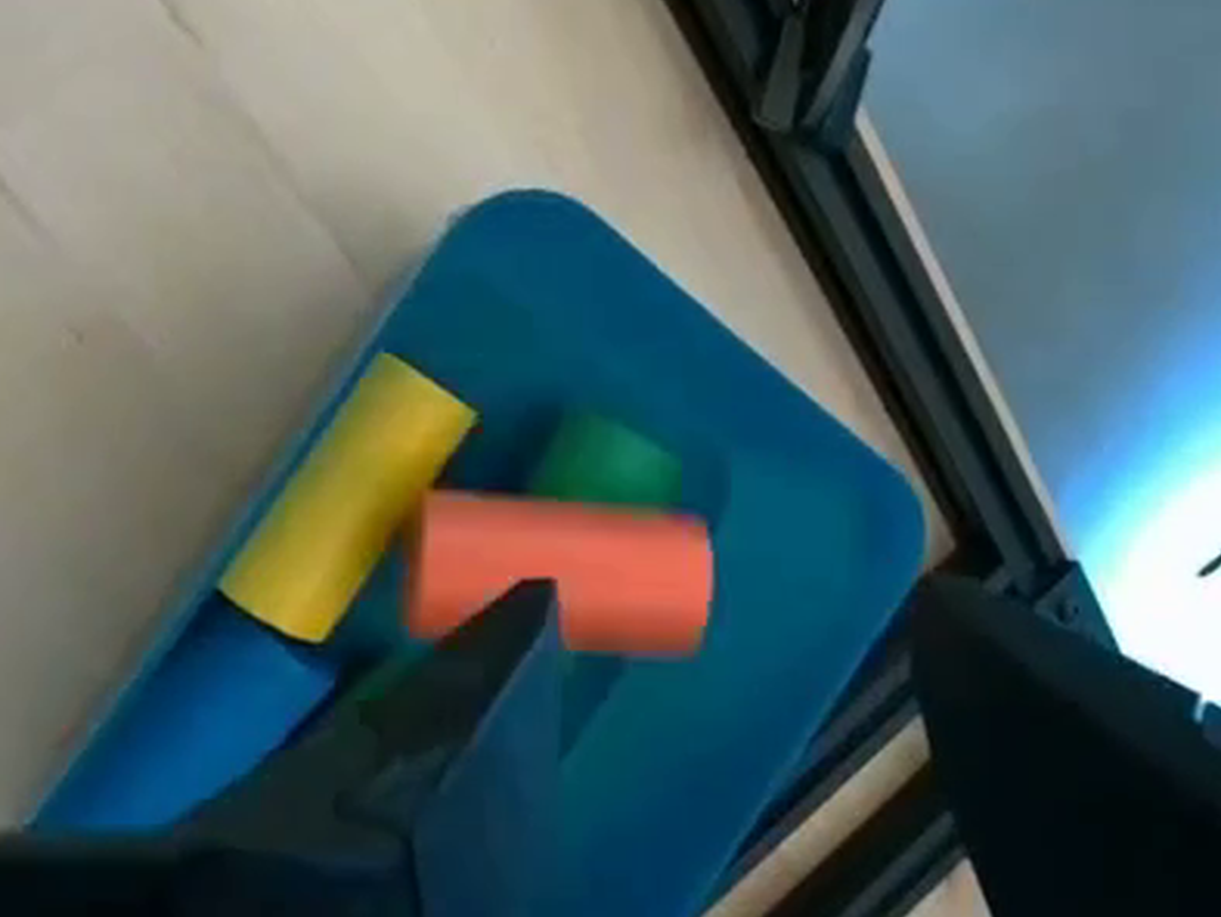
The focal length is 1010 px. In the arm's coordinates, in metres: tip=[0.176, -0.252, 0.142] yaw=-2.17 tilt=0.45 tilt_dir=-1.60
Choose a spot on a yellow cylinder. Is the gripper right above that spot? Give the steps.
Yellow cylinder: pixel (401, 422)
Spot straight below the gripper: (495, 496)
Error right in the image ≈ -0.015 m
Error up in the image ≈ 0.013 m
Image right, in the arm's axes = (cos(yaw), sin(yaw)) = (cos(-2.17), sin(-2.17)) = (-0.564, -0.826)
Image up, in the arm's axes = (-sin(yaw), cos(yaw)) = (0.826, -0.564)
Move = error right * image right + error up * image up = -0.015 * (-0.564, -0.826) + 0.013 * (0.826, -0.564) = (0.019, 0.005) m
Goal = tip + move = (0.176, -0.252) + (0.019, 0.005) = (0.195, -0.247) m
Length of the move = sqrt(0.019^2 + 0.005^2) = 0.01965 m
Lined up (within 0.02 m)? 0.01965 < 0.02, so yes
